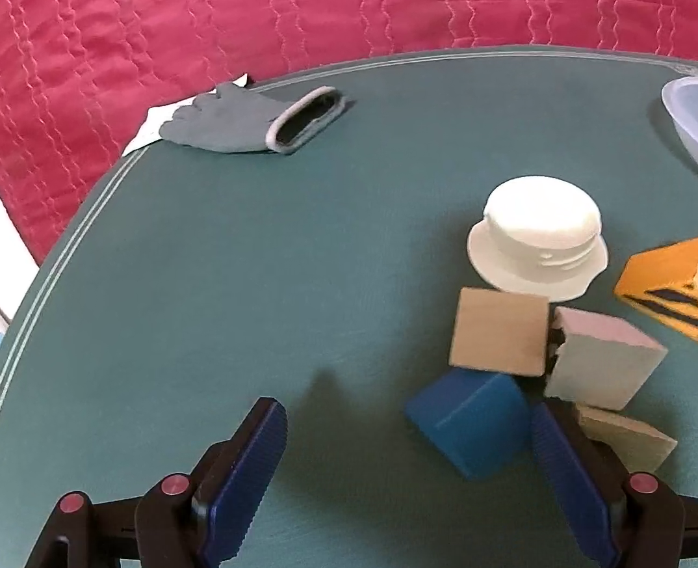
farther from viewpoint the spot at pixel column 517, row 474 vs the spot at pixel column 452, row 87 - the spot at pixel column 452, row 87
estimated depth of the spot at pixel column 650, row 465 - 85 millimeters
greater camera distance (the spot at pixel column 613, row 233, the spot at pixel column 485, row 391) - the spot at pixel column 613, row 233
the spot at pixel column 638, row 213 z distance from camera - 166 millimeters
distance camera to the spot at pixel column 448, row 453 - 106 millimeters
